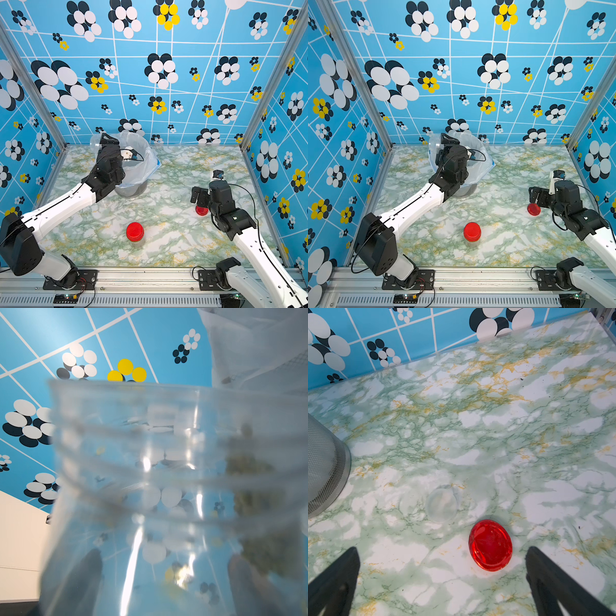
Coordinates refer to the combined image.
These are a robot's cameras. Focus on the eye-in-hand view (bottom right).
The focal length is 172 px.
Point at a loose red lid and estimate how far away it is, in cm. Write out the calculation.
Position in the image: (490, 545)
Endpoints: (471, 556), (508, 534)
Size in pixels = √((508 − 471)² + (556 − 534)²) = 43 px
Physical size ≈ 6.1 cm
Depth = focal length × physical size ÷ size in pixels = 172 × 6.1 ÷ 43 = 24.4 cm
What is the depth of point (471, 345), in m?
0.465
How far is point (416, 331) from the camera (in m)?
0.466
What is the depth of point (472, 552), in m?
0.252
